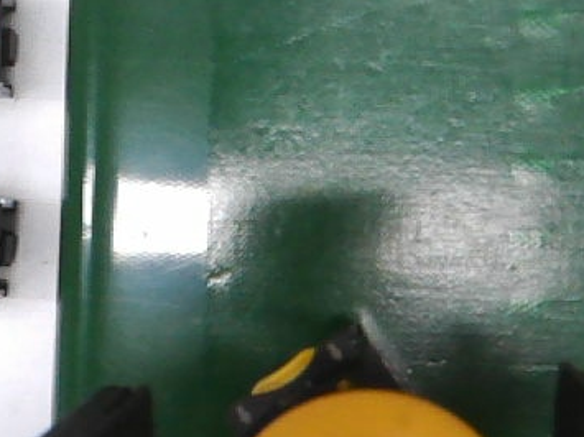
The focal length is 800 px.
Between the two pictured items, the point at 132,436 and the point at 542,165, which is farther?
the point at 542,165

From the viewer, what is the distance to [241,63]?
17.2 centimetres

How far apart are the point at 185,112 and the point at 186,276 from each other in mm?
35

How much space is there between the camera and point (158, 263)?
17.2 cm

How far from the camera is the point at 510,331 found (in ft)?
0.55

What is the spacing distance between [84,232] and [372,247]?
0.06 meters

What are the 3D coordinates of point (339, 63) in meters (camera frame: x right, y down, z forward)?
(0.010, -0.033, 0.171)

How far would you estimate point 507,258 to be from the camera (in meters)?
0.17

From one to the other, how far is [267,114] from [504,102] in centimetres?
5.0

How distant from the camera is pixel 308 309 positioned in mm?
170

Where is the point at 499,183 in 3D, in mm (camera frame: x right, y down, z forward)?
(44, -8, 168)

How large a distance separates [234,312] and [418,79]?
0.06 metres

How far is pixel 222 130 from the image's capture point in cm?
17.2

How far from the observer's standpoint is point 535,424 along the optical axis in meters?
0.17

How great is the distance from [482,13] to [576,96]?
0.086ft

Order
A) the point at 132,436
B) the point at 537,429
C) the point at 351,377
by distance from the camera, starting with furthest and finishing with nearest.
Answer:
the point at 537,429
the point at 351,377
the point at 132,436

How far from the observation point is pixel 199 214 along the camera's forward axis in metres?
0.17

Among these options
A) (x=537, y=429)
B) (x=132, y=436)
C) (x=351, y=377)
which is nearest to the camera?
(x=132, y=436)

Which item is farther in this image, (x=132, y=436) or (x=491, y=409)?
(x=491, y=409)

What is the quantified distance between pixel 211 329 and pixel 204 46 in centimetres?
5.9

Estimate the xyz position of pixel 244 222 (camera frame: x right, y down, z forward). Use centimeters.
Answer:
(-1.0, 0.1, 17.1)

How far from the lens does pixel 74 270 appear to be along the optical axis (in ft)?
0.57

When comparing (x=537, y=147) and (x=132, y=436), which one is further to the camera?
(x=537, y=147)
